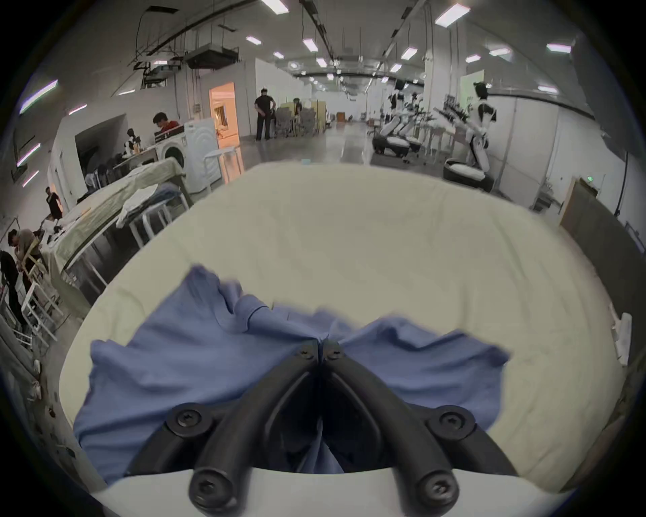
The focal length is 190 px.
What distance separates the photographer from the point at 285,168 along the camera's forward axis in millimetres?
751

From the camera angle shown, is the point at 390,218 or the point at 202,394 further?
the point at 390,218

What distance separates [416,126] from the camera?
3.569 meters

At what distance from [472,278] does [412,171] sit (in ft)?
9.544

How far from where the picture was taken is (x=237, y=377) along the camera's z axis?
0.462ft

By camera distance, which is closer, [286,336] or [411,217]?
[286,336]

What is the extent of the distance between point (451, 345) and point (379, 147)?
384.8cm

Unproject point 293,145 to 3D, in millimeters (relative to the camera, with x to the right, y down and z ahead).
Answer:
(-780, -2953, 4363)

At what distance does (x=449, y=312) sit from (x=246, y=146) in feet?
20.805

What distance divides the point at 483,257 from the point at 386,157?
3.655 metres

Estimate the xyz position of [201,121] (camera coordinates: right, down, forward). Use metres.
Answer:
(-1.407, -1.586, 1.520)

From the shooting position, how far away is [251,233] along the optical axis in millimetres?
373

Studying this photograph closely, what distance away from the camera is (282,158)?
3247mm

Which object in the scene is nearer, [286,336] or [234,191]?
[286,336]

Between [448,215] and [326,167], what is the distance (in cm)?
51.2

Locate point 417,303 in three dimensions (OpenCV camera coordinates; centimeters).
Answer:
(13.2, 6.2, 24.4)

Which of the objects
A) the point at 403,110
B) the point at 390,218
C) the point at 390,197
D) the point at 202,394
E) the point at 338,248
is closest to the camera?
the point at 202,394

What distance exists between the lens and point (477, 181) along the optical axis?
1.783m

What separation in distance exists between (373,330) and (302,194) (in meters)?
0.438

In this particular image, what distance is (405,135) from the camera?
12.884 ft

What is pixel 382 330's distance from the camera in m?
0.176

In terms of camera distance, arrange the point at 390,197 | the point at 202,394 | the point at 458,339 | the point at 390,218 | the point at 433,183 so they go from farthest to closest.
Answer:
the point at 433,183, the point at 390,197, the point at 390,218, the point at 458,339, the point at 202,394

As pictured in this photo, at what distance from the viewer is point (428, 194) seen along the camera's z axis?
0.563 meters
